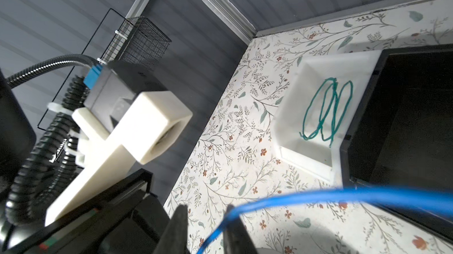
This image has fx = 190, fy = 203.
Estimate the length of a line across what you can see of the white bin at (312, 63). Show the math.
Actual span ≈ 18.5 cm
Opposite edges: (301, 170), (335, 54)
Span in the image = √((335 − 301)² + (170 − 54)²) = 121 px
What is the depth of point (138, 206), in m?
0.123
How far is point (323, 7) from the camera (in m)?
0.491
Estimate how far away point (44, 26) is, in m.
0.503
